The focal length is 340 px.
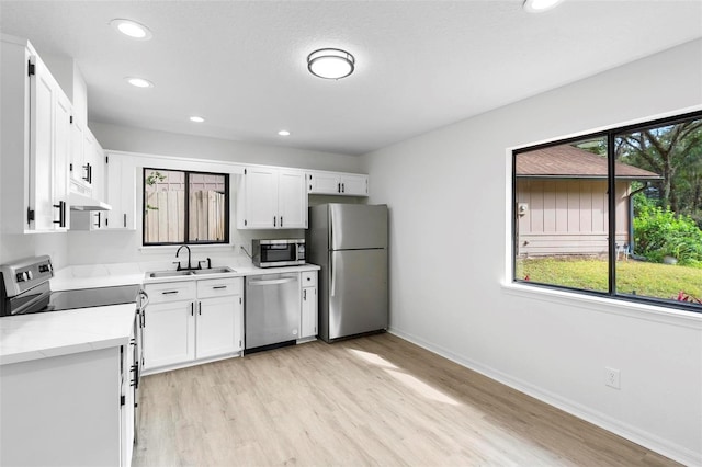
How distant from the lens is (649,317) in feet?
7.24

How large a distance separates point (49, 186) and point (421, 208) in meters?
3.35

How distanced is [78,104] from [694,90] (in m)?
3.94

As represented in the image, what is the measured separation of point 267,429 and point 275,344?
5.22ft

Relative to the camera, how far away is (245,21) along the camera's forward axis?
6.00 ft

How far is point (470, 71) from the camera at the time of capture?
2.42m

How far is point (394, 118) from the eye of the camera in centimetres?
346

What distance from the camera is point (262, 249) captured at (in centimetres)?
401

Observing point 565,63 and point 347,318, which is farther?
point 347,318

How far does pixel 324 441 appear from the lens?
7.44ft

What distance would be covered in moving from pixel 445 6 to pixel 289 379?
3.07 metres

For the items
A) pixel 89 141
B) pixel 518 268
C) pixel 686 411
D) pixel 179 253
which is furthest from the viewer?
pixel 179 253

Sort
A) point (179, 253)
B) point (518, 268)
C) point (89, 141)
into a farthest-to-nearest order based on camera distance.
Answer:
point (179, 253), point (518, 268), point (89, 141)

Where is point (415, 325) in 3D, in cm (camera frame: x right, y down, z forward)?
(79, 112, 417)

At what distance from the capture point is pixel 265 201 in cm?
419

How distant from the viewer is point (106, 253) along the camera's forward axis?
11.8 feet

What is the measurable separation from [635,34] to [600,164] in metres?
0.96

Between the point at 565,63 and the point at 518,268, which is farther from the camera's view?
the point at 518,268

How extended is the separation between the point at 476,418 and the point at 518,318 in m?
0.95

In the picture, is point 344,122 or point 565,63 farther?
point 344,122

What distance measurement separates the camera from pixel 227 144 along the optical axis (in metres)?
4.29

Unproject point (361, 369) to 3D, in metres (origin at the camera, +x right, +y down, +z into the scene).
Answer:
(0.10, 1.36, 3.38)

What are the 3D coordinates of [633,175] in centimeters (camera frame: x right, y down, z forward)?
(203, -41, 244)
